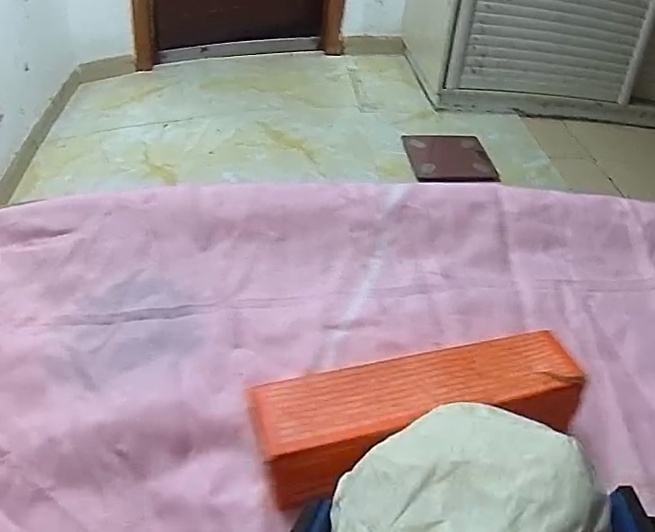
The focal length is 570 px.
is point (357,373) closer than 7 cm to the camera no
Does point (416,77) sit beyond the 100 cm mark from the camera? yes
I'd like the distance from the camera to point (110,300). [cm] 20.3
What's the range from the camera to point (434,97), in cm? 201.8
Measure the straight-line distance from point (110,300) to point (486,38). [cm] 191.4
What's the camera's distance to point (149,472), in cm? 15.1
